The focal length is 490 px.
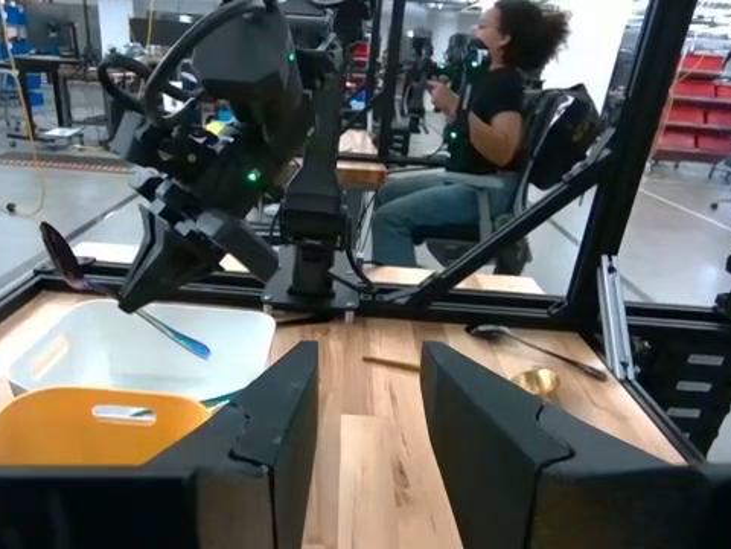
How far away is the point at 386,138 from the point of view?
1.969 m

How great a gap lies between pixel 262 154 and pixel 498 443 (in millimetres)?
329

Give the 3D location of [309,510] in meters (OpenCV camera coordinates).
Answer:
(-0.042, 0.177, 0.366)

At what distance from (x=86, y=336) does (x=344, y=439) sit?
10.49 inches

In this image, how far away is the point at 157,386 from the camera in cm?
46.5

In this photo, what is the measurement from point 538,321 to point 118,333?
0.513 metres

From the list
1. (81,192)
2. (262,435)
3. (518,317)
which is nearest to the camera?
(262,435)

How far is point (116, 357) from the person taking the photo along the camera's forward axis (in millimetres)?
473

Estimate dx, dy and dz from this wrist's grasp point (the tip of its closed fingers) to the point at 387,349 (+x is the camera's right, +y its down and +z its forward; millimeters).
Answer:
(23, 69, 477)

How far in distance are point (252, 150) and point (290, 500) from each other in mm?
323

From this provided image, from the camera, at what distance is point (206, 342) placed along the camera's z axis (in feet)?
1.556

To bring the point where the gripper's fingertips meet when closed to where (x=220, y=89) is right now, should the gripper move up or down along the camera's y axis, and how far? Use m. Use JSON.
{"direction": "up", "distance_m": 0.135}

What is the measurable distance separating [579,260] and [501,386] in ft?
2.053

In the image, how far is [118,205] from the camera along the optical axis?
3525 millimetres

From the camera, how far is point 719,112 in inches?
203.14

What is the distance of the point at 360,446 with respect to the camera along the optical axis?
43.5 centimetres

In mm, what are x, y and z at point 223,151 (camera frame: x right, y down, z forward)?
(-102, -87, 345)

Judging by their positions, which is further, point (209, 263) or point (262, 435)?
point (209, 263)

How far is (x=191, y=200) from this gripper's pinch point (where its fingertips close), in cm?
27.3

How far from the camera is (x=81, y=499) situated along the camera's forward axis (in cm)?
3.3

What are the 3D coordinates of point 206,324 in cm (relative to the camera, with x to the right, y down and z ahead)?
(-15.6, 4.8, 47.2)

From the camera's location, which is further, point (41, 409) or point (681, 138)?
point (681, 138)

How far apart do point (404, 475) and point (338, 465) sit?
0.055 metres

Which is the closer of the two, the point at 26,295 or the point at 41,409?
the point at 41,409

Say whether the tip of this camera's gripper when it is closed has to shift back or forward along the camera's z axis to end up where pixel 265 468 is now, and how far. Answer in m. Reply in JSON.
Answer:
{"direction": "back", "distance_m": 0.055}

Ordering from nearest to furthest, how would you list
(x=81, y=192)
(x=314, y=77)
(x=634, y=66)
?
(x=314, y=77) < (x=634, y=66) < (x=81, y=192)

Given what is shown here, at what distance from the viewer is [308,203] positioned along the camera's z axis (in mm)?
584
